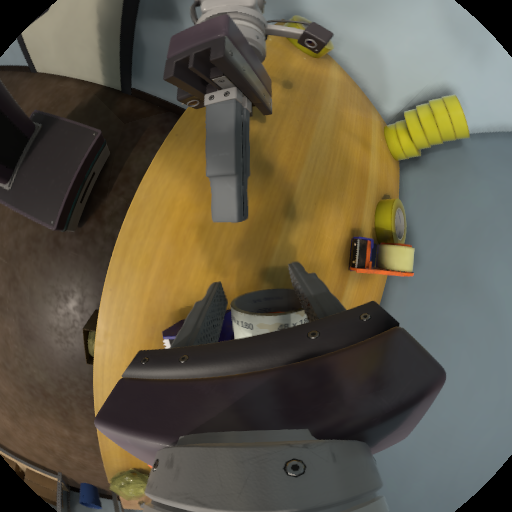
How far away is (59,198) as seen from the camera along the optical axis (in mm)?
400

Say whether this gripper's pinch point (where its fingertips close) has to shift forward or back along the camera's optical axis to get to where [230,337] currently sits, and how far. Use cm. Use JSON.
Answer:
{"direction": "forward", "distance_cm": 4.8}

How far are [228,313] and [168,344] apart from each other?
0.271 ft

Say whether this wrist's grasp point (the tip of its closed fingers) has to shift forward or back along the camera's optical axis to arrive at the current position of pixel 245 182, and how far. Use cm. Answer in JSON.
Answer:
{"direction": "back", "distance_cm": 3.5}

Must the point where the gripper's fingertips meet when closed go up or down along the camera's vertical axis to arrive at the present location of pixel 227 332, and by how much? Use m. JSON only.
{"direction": "down", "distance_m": 0.068}

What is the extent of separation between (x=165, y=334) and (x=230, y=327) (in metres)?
0.09

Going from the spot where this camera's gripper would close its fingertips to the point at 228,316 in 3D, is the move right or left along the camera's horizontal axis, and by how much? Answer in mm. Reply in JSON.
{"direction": "left", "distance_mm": 34}

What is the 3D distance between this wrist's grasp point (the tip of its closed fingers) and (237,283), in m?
0.06

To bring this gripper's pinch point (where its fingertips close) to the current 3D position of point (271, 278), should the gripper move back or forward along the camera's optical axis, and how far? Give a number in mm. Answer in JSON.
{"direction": "forward", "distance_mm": 81}

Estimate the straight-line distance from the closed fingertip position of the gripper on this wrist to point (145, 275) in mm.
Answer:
119

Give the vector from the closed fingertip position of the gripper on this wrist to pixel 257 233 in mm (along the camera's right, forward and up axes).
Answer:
(1, 64, 55)

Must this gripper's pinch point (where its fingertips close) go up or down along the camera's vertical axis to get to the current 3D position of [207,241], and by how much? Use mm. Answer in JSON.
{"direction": "up", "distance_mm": 43}

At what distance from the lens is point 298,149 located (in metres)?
0.27

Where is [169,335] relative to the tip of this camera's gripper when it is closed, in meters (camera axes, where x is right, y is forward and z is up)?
(-0.086, -0.016, -0.052)

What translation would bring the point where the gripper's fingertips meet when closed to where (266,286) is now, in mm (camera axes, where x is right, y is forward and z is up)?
(13, 78, -15)

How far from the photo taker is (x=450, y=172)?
34.2 centimetres

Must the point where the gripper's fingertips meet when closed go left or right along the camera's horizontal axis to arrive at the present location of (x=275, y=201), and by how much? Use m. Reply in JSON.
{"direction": "right", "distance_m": 0.026}

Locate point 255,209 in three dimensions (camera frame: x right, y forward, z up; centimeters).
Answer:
(-0.1, 24.3, 5.9)

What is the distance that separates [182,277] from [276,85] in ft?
1.10

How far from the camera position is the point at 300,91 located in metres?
0.27
